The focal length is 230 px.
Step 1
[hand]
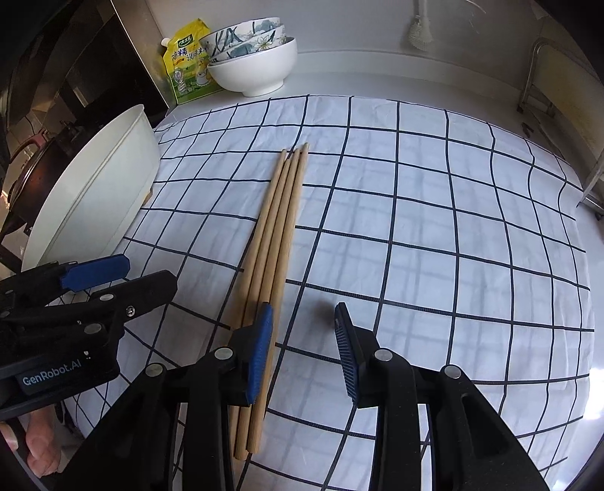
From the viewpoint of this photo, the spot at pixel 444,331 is 4.3 inches away.
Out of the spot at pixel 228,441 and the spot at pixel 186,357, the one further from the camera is the spot at pixel 186,357.
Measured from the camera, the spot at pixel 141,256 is 6.9 inches away.
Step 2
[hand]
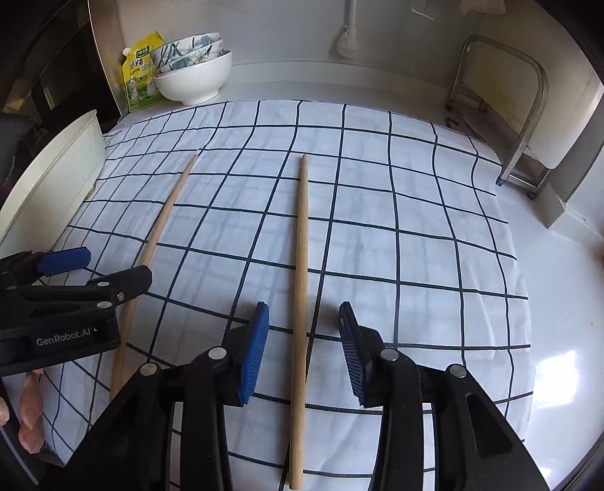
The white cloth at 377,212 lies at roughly 6.3 inches from the camera.
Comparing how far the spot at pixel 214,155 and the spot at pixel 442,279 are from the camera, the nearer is the spot at pixel 442,279.
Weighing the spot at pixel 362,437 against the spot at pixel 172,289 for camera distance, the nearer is the spot at pixel 362,437.
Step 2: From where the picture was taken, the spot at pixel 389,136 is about 7.6 inches away.
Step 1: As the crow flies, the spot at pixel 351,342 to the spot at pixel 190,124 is 12.8 inches.
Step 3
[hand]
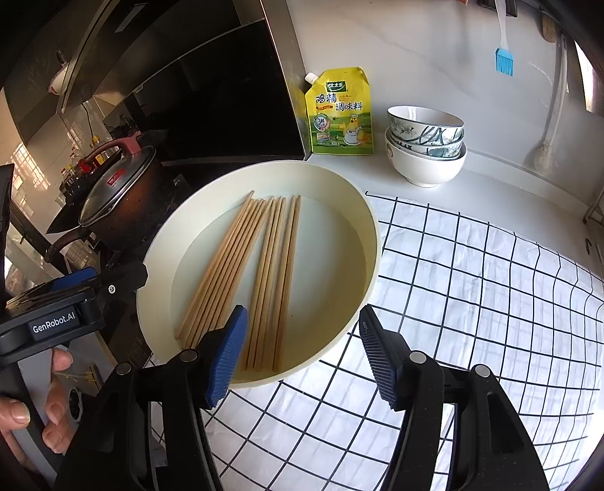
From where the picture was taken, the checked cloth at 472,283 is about 9.0 inches away.
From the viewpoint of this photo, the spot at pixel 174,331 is 9.8 inches away.
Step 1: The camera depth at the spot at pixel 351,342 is 3.4 inches.
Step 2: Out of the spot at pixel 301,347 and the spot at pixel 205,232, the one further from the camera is the spot at pixel 205,232.
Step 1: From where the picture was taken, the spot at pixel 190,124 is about 10.1 inches away.
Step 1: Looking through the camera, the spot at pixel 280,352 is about 4.8 inches away.
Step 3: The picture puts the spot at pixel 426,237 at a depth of 10.7 inches.
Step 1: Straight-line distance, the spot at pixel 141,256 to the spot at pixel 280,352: 6.1 inches.
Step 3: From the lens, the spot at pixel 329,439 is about 6.8 inches away.
